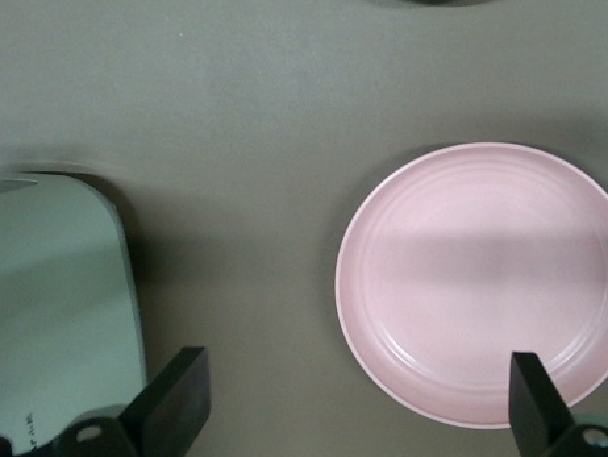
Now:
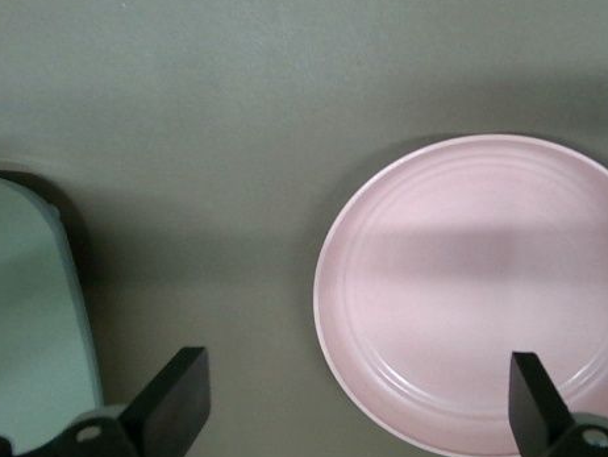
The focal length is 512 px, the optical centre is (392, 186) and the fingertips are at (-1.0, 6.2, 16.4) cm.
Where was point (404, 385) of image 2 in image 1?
[413, 363]
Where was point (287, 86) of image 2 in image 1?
[315, 102]
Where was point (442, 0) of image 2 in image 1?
[446, 32]
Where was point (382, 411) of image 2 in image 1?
[394, 384]
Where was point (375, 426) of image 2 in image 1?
[388, 400]
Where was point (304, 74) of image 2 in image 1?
[330, 92]
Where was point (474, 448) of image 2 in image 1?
[471, 417]
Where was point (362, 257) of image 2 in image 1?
[377, 251]
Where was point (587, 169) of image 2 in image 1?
[570, 174]
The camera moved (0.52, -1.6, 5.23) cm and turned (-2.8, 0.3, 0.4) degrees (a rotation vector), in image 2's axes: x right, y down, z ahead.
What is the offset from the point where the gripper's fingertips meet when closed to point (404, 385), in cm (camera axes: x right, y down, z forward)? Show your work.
In image 1: (413, 363)
Lens distortion: small
Corrected for the turn = (413, 363) rotated by (2.8, -0.3, -0.4) degrees = (411, 335)
Parallax in y = 335 - 385 = -50 px
Pixels from centre = 335 - 186 = 149 px
Depth = (focal length × move down - pixels from centre × move ahead) / parallax = (512 × (-1.6) - 149 × 5.23) / (-50) = (-819.2 - 779.27) / (-50) = -1598.47 / (-50) = 32.0 cm
Right of the camera = (x - centre x) × depth / focal length = (404 - 392) × 32.0 / 512 = 0.8 cm
Down from the camera = (y - centre y) × depth / focal length = (385 - 186) × 32.0 / 512 = 12.4 cm
From the fingertips = (right, down, depth) - fingertips = (0.8, 12.4, 32.0) - (-1.0, 6.2, 16.4) = (1.8, 6.2, 15.6) cm
Would closing now pinch that exact spot? no
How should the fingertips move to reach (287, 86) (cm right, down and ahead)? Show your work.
In image 1: (315, 102)
Lens distortion: small
Corrected for the turn = (315, 102) rotated by (2.8, -0.3, -0.4) degrees = (311, 77)
Parallax in x = 311 - 287 = 24 px
Pixels from centre = 311 - 392 = -81 px
Depth = (focal length × move right - pixels from centre × move ahead) / parallax = (512 × 0.52 - (-81) × 5.23) / 24 = (266.24 - (-423.63)) / 24 = 689.87 / 24 = 28.7 cm
Right of the camera = (x - centre x) × depth / focal length = (287 - 392) × 28.7 / 512 = -5.9 cm
Down from the camera = (y - centre y) × depth / focal length = (86 - 186) × 28.7 / 512 = -5.6 cm
From the fingertips = (right, down, depth) - fingertips = (-5.9, -5.6, 28.7) - (-1.0, 6.2, 16.4) = (-4.9, -11.8, 12.3) cm
Would closing now pinch that exact spot? no
